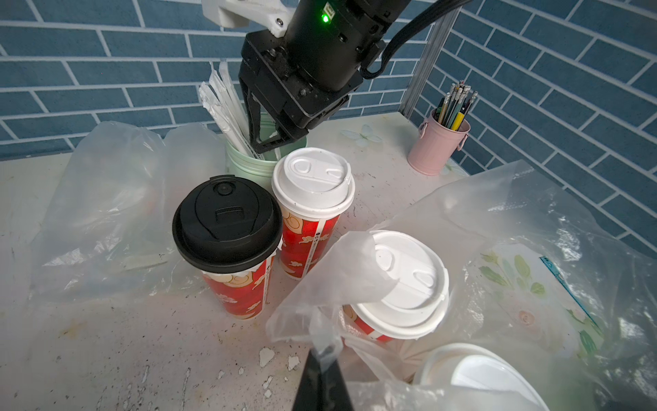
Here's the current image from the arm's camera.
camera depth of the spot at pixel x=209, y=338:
29cm
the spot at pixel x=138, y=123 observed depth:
47cm
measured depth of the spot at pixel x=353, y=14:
13cm
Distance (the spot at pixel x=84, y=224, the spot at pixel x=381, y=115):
72cm
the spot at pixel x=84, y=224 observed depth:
34cm
